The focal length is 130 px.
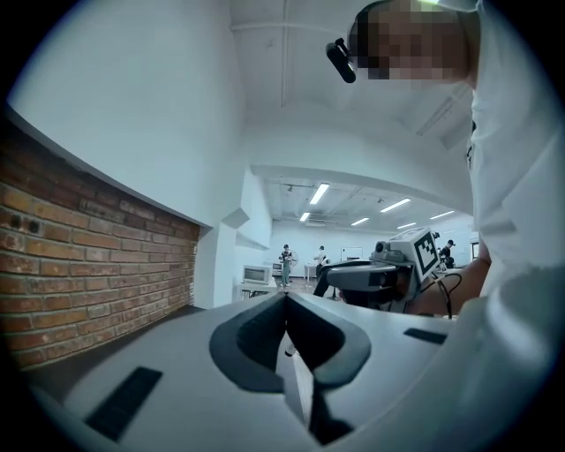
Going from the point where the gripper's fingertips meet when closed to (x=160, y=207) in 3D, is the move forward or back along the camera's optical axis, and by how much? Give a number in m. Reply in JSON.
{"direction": "forward", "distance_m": 0.439}

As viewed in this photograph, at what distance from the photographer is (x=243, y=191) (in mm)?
1162

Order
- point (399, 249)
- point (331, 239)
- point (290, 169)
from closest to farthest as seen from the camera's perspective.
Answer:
point (399, 249) → point (290, 169) → point (331, 239)

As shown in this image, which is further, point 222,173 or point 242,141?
point 242,141

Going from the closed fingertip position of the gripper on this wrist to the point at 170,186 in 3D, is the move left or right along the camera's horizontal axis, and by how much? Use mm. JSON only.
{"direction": "left", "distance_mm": 586}

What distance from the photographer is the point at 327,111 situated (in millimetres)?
1518

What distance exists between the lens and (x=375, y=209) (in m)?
4.072

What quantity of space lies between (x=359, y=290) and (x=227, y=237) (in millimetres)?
1261

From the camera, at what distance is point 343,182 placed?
5.007 ft

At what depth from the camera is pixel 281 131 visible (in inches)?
56.03

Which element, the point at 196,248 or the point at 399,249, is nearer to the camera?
the point at 399,249

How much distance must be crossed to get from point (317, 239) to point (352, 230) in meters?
1.455

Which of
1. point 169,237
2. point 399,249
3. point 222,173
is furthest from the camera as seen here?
point 222,173

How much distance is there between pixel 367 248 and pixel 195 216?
556.9 centimetres

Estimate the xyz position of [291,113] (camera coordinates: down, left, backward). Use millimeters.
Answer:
(-1530, -136, -1489)

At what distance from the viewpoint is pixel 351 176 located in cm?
138.0

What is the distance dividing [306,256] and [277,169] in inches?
150.91

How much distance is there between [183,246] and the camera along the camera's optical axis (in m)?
0.857

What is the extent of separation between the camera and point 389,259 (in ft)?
0.573

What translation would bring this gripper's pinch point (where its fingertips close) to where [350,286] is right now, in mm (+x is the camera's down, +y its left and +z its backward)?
(31, -88, -55)

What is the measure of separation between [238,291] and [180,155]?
71.37 inches

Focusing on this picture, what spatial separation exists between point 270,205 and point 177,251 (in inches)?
155.46

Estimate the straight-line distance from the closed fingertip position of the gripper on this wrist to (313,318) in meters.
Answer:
0.042

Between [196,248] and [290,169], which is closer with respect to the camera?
[196,248]

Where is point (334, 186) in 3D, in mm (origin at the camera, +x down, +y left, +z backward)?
(-1037, -1383, -3309)

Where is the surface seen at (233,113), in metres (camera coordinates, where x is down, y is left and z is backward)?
(-1.199, 0.513, -1.122)

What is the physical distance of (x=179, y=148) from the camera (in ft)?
1.859
